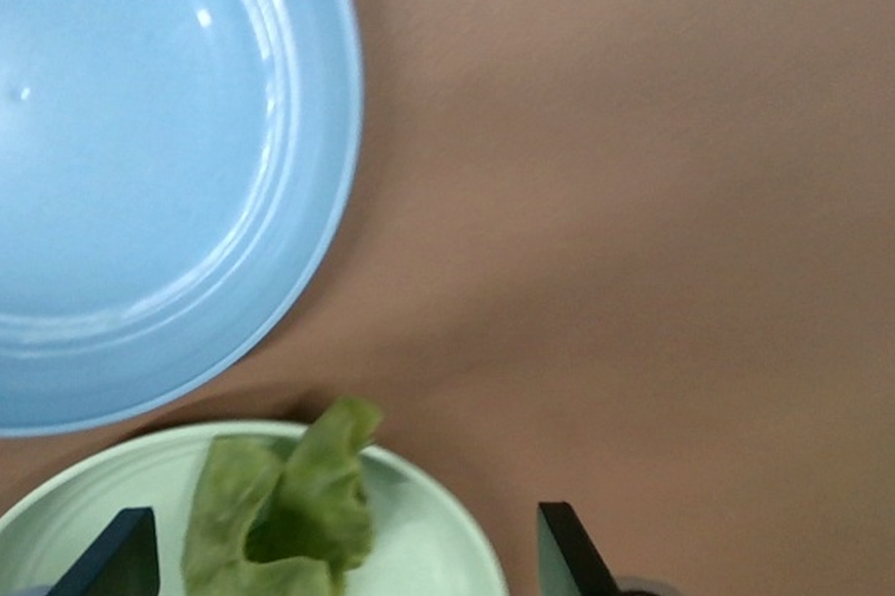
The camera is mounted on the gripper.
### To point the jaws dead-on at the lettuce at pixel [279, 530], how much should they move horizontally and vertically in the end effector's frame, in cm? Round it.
left 3cm and down 3cm

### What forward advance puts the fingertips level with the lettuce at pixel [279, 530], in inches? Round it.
2in

